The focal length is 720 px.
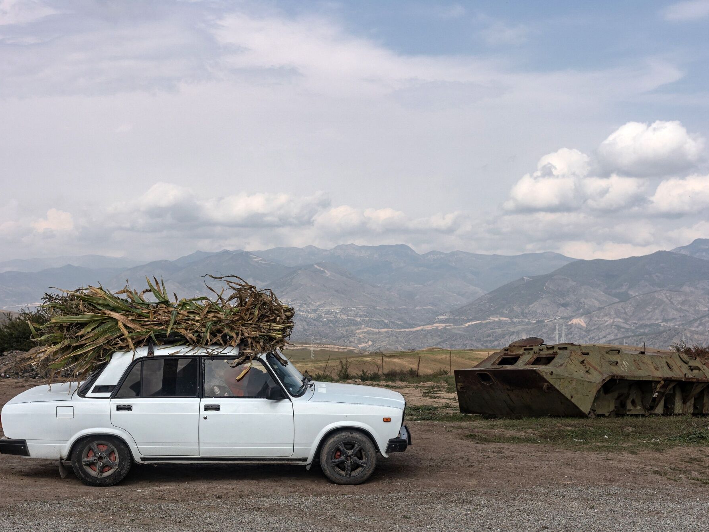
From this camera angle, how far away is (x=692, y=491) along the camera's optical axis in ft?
27.9

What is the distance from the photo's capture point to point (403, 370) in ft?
141

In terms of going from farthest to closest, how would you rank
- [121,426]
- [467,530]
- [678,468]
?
1. [678,468]
2. [121,426]
3. [467,530]

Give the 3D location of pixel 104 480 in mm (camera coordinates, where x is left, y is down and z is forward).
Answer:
(2768, 2381, 8075)

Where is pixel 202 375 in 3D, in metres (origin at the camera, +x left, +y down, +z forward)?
(1.72, 1.24, 8.25)

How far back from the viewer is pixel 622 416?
14.7 m

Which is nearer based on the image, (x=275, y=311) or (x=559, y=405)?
(x=275, y=311)

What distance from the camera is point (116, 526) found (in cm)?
649

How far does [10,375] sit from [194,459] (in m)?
21.0

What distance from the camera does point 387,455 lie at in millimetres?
8440

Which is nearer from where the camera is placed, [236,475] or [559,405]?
[236,475]

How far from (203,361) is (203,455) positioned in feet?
3.42

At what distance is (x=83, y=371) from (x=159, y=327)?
99cm

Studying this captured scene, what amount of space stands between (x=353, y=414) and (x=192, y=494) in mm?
1929

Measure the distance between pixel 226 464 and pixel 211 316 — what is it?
5.69 feet

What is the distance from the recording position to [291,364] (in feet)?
30.7

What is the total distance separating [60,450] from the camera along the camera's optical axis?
26.3 ft

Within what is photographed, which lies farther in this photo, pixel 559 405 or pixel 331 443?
pixel 559 405

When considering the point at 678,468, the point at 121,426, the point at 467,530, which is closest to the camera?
the point at 467,530

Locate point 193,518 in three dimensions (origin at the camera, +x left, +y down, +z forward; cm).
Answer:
(150, 236, 678)

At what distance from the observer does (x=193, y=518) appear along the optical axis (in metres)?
6.80

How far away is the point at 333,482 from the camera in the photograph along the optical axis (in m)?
8.35

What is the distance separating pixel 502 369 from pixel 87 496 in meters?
8.79
